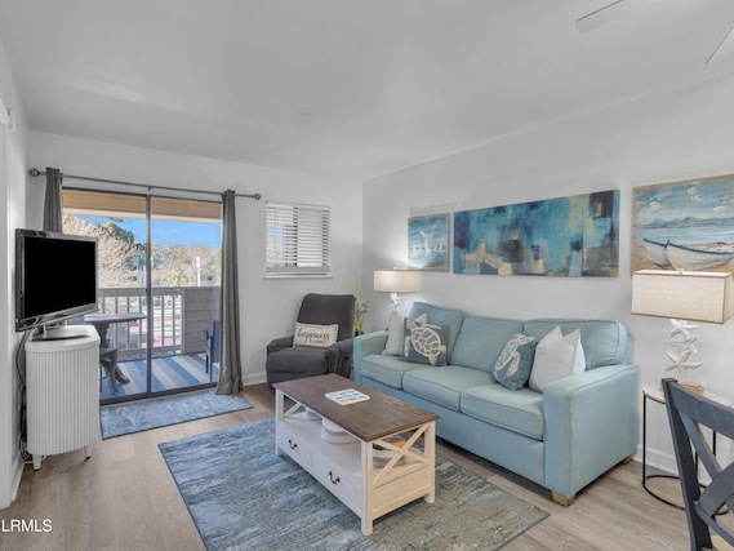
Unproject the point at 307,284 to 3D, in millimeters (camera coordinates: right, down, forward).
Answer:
(-731, 111, 5074)

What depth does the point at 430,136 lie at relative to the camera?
3.65 metres

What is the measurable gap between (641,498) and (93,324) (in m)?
4.42

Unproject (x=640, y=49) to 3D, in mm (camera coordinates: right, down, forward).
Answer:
(1452, -1199, 2212)

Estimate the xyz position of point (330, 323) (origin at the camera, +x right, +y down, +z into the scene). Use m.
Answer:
(-0.41, 0.54, 4.63)

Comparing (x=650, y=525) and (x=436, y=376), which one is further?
(x=436, y=376)

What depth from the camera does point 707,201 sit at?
2535 mm

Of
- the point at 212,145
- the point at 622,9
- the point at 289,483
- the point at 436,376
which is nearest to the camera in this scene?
the point at 622,9

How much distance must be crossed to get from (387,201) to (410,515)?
357 cm

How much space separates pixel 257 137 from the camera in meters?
3.68

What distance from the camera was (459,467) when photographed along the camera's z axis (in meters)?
2.77

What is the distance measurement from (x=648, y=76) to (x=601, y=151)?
594 millimetres

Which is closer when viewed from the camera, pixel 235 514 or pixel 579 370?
pixel 235 514

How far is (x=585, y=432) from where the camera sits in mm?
2369

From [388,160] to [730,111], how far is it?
110 inches

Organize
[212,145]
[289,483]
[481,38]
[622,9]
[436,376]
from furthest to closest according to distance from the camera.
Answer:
[212,145], [436,376], [289,483], [481,38], [622,9]

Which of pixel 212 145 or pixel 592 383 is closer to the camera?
pixel 592 383

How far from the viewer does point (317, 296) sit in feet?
15.8

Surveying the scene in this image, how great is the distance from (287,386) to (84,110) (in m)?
2.51

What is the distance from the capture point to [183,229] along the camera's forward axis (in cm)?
431

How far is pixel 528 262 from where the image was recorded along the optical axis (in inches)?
137

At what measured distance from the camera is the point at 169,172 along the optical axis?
4158 millimetres

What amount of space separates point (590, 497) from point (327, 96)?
2998 mm
